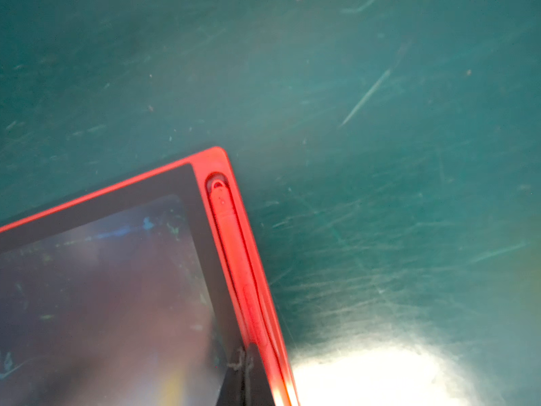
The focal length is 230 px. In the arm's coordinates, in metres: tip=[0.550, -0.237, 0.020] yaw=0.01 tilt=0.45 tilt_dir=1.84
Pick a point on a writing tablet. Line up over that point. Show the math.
Writing tablet: at (106, 300)
Spot straight below the gripper: (246, 344)
Gap right in the image ≈ -0.065 m
Gap up in the image ≈ 0.017 m
Image right, in the arm's axes = (cos(yaw), sin(yaw)) = (cos(0.01), sin(0.01)) = (1.000, 0.010)
Image up, in the arm's axes = (-sin(yaw), cos(yaw)) = (-0.010, 1.000)
Move = gap right × image right + gap up × image up = -0.065 × (1.000, 0.010) + 0.017 × (-0.010, 1.000) = (-0.065, 0.016) m
Target = tip + move = (0.550, -0.237) + (-0.065, 0.016) = (0.485, -0.221) m
Length of the move = √((-0.065)² + 0.016²) = 0.067 m
Lined up to begin with (within 0.02 m)? 0.067 ≥ 0.02, so no
